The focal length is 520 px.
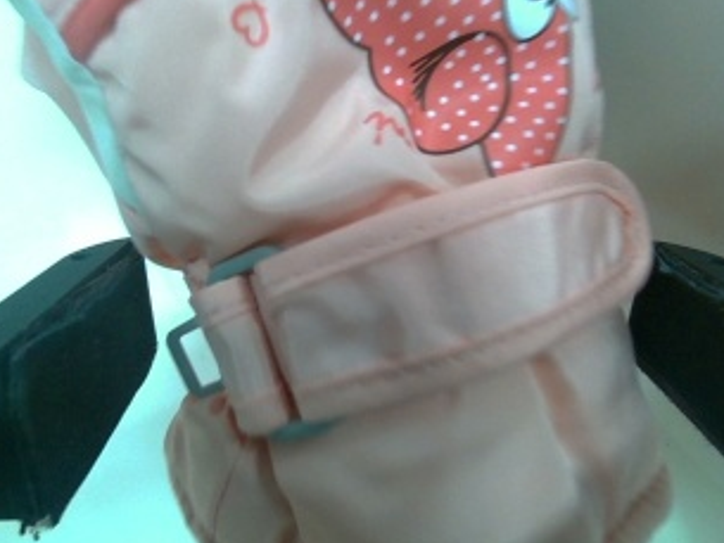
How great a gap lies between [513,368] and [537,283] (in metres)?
0.012

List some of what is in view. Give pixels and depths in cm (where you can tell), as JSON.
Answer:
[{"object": "strap", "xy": [447, 278], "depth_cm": 6.2}, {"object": "little grey buckle", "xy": [198, 349]}]

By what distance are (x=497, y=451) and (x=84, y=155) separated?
14.1cm

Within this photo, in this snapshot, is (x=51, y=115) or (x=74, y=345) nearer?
(x=74, y=345)

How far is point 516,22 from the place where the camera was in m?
0.068

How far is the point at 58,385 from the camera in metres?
0.067

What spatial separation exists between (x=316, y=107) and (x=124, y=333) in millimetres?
49

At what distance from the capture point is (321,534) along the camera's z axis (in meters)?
0.069

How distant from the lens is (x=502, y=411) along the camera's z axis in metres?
0.067

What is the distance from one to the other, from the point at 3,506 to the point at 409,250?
2.33 inches

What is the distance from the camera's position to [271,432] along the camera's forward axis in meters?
0.069

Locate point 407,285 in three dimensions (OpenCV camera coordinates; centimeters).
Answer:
(0.5, 0.2, 6.2)

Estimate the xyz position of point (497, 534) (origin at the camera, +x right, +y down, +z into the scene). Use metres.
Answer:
(0.018, 0.034, 0.067)

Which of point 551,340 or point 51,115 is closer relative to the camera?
point 551,340

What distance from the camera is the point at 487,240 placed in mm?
64

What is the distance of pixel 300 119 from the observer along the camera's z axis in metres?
0.060

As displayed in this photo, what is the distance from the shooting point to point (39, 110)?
5.82 inches
